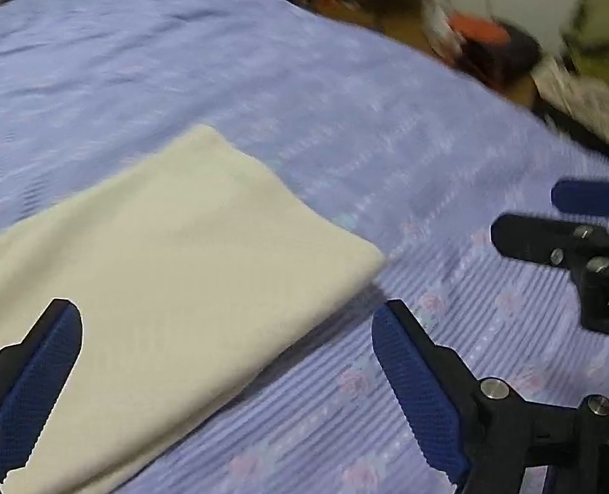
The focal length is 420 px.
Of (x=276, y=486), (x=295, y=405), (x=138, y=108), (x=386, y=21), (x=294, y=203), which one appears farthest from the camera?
(x=386, y=21)

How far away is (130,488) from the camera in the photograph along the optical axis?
0.210 meters

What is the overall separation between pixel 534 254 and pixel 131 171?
1.163 ft

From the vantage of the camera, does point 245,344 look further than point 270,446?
Yes

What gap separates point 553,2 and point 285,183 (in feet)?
5.964

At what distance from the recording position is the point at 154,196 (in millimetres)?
356

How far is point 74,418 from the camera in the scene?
9.11 inches

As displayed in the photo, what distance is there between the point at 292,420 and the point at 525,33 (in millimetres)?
1858

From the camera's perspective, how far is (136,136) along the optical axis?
1.362 feet

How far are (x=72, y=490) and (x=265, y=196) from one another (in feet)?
0.909

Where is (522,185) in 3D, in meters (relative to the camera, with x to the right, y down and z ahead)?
(0.231, -0.056, 0.392)

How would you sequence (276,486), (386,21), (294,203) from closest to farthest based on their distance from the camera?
(276,486) → (294,203) → (386,21)

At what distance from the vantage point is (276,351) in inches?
10.74

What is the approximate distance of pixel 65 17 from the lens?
0.696m

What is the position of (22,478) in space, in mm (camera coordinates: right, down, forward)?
(-173, 164, 198)

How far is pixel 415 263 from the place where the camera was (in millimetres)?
326

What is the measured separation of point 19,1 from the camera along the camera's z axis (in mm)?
867

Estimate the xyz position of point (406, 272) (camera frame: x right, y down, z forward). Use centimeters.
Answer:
(8.0, 2.1, 32.1)

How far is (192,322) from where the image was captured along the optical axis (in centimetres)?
28.2

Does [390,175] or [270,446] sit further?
[390,175]

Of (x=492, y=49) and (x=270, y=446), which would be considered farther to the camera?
(x=492, y=49)

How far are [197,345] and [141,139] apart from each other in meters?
0.252

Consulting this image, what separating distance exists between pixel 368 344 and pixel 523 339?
4.92 inches
